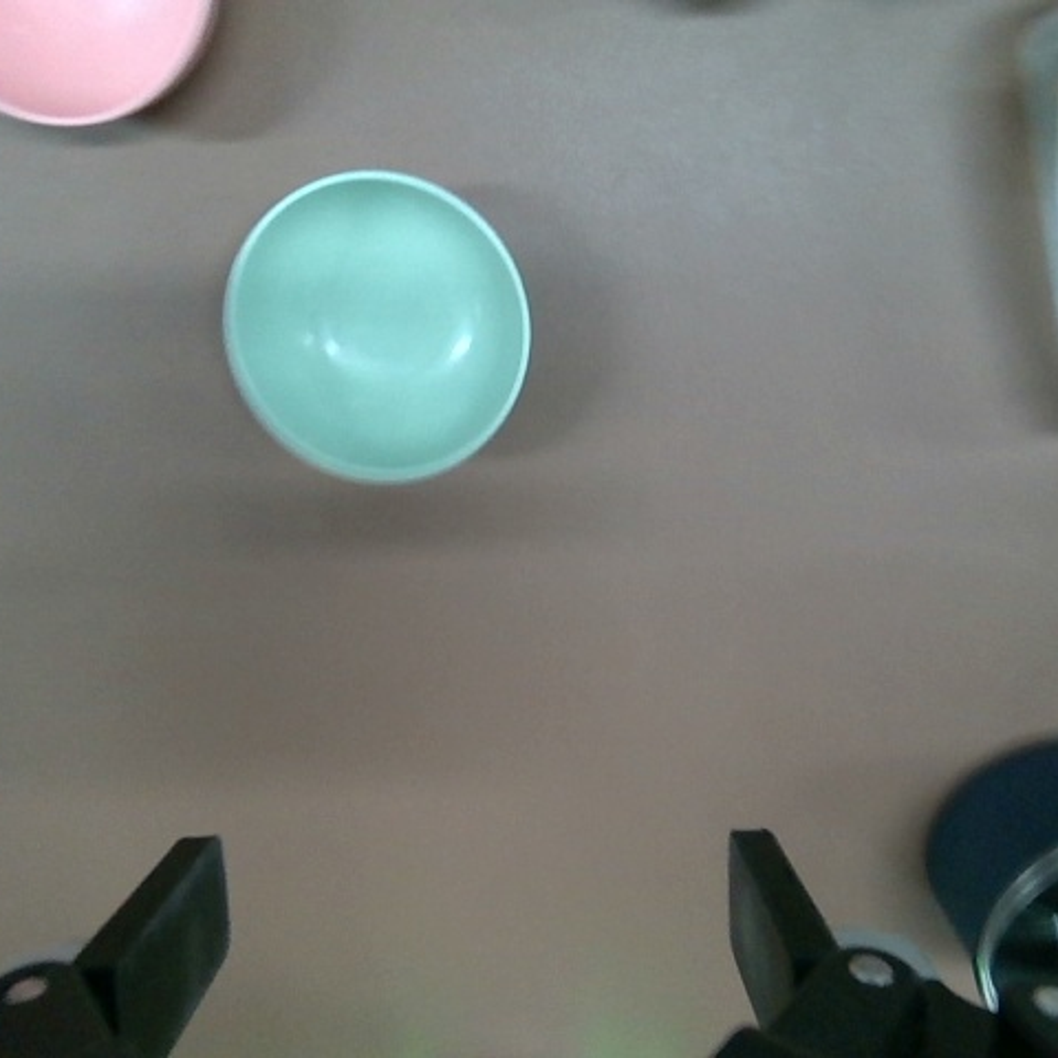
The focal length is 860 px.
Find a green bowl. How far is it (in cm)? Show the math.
Pixel: (378, 320)
Opposite edges: (378, 173), (378, 481)
Span in pixels = 481 - 173 = 308 px
True span: about 14.2 cm
Distance = focal length * true span / span in pixels = 860 * 14.2 / 308 = 39.6 cm
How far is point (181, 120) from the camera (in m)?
0.395
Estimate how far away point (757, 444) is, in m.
0.445
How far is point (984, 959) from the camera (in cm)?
46.4
